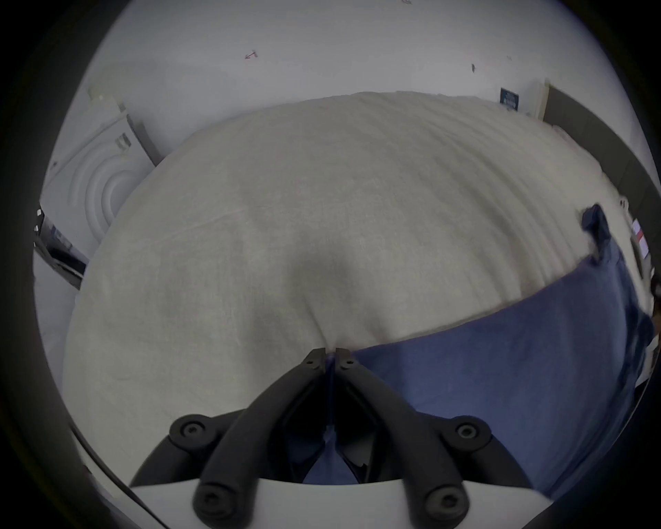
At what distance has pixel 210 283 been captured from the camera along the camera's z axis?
16.3 cm

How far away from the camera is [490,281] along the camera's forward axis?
12.9 centimetres

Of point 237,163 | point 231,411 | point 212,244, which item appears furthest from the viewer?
point 237,163

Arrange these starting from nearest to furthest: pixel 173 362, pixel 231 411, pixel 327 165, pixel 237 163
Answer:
pixel 231 411 < pixel 173 362 < pixel 327 165 < pixel 237 163

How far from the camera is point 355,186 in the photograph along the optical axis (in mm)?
203

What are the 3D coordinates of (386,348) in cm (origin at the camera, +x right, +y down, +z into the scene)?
(3.6, 5.5, 11.8)

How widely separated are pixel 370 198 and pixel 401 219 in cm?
4.0

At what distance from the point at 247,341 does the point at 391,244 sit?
14.0 cm

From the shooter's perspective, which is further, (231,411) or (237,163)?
(237,163)

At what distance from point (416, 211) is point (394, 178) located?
0.057m

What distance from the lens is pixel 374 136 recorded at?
270mm

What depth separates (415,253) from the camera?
5.98 inches

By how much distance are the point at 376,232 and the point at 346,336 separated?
0.092 metres

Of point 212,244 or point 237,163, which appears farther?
point 237,163

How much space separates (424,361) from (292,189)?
8.43 inches

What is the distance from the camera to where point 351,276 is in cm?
15.0

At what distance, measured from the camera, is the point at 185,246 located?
195 millimetres

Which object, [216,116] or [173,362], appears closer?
[173,362]

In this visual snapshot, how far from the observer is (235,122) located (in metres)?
0.516

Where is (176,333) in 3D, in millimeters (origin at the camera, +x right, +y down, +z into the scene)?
(-146, 65, 140)

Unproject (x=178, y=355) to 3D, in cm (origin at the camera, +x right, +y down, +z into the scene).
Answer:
(-13.9, 8.1, 12.9)

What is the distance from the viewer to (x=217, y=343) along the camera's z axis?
133mm

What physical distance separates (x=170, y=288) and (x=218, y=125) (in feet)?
2.563
